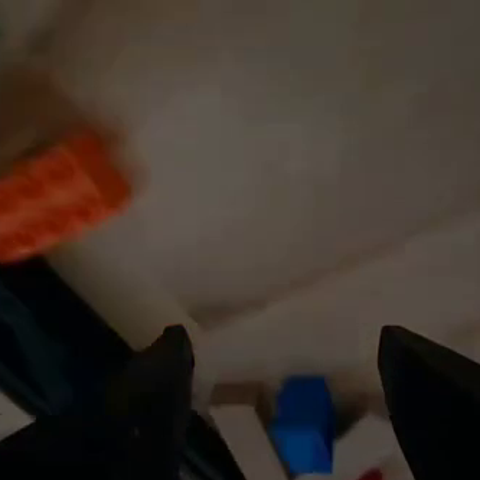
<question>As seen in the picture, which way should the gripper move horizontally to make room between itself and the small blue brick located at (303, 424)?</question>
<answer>Left.</answer>
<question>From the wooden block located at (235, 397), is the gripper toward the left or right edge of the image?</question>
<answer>Right.</answer>
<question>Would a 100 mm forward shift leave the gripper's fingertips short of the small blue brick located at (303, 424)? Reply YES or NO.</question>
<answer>NO.</answer>
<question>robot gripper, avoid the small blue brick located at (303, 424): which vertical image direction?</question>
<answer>Up.</answer>
